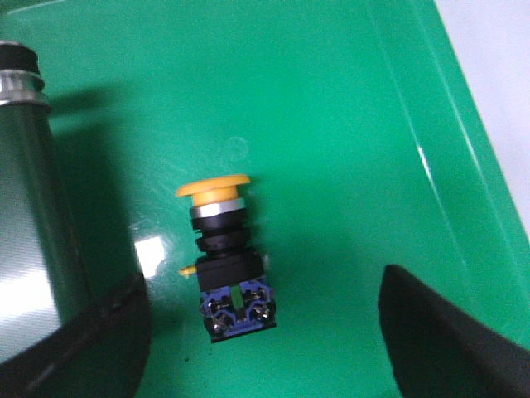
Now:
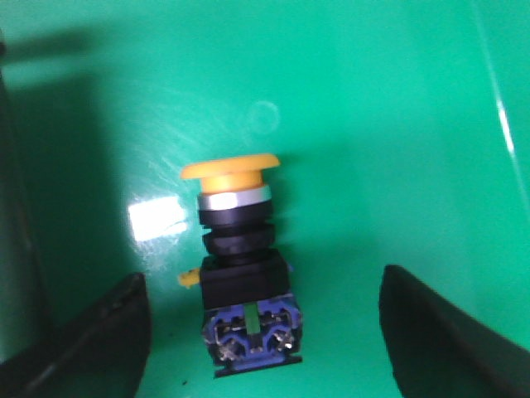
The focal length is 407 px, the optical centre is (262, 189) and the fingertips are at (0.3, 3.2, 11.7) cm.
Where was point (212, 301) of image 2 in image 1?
[206, 285]
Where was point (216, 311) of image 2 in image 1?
[209, 292]
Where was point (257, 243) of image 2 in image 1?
[237, 240]
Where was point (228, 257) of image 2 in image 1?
[216, 252]
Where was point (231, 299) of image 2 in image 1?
[220, 283]
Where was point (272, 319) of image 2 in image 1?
[252, 296]
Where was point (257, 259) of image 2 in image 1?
[238, 252]
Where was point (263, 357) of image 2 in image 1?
[247, 325]
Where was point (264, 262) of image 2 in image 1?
[243, 253]
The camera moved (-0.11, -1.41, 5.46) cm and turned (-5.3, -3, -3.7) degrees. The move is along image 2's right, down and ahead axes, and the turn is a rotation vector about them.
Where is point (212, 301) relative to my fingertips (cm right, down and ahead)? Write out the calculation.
In image 1: (206, 285)
Lens distortion: small
Without the rotation = (206, 285) rotated by (5.3, 3, 3.7) degrees = (224, 243)
Shift in y = 243 - 301 = -58 px
Pixels from centre = 243 - 189 = 54 px
Depth = (focal length * move down - pixels from centre * move ahead) / shift = (407 * (-1.41) - 54 * 5.46) / (-58) = (-573.87 - 294.84) / (-58) = -868.71 / (-58) = 15.0 cm
Right of the camera = (x - centre x) * depth / focal length = (212 - 262) * 15.0 / 407 = -1.8 cm
Down from the camera = (y - centre y) * depth / focal length = (301 - 189) * 15.0 / 407 = 4.1 cm
Offset = (right, down, depth) - fingertips = (-1.8, 4.1, 15.0) - (0.3, 3.2, 11.7) = (-2.1, 0.9, 3.3) cm
Would the fingertips close on that exact spot? no
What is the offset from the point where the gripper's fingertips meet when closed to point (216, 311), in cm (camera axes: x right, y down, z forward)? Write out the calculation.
In image 1: (209, 292)
Lens distortion: small
Without the rotation = (209, 292) rotated by (5.3, 3, 3.7) degrees = (226, 249)
Shift in y = 249 - 311 = -62 px
Pixels from centre = 249 - 189 = 60 px
Depth = (focal length * move down - pixels from centre * move ahead) / shift = (407 * (-1.41) - 60 * 5.46) / (-62) = (-573.87 - 327.6) / (-62) = -901.47 / (-62) = 14.5 cm
Right of the camera = (x - centre x) * depth / focal length = (216 - 262) * 14.5 / 407 = -1.6 cm
Down from the camera = (y - centre y) * depth / focal length = (311 - 189) * 14.5 / 407 = 4.3 cm
Offset = (right, down, depth) - fingertips = (-1.6, 4.3, 14.5) - (0.3, 3.2, 11.7) = (-1.9, 1.1, 2.8) cm
Would the fingertips close on that exact spot? no
